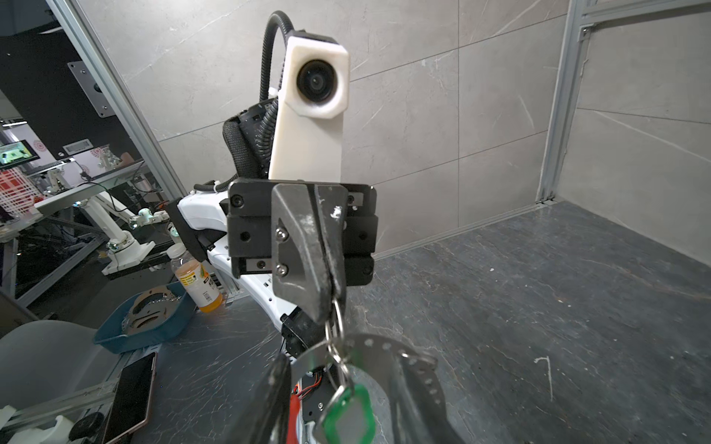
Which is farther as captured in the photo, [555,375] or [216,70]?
[216,70]

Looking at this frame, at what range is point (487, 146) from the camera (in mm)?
706

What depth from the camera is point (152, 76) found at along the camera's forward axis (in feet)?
1.71

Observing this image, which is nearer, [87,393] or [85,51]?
[85,51]

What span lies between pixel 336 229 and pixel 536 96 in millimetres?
821

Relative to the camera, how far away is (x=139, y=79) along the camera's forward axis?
0.52 metres

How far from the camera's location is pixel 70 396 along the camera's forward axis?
1.843 feet

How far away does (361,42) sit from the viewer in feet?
1.81

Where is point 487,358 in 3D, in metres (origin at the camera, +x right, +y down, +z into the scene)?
(0.259, 0.224, 0.436)

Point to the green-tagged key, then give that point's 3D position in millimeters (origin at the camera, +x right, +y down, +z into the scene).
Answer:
(348, 417), at (4, 77, 104)

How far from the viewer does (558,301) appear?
485 mm

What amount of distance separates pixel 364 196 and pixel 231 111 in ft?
1.70

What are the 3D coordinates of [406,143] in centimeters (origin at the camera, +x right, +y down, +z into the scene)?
(18.0, -19.8, 66.8)

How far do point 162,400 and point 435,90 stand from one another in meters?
0.90

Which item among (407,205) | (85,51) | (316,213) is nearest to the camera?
(316,213)

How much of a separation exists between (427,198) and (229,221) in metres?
0.69

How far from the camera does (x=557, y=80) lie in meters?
0.65

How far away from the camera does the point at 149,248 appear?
1122 millimetres
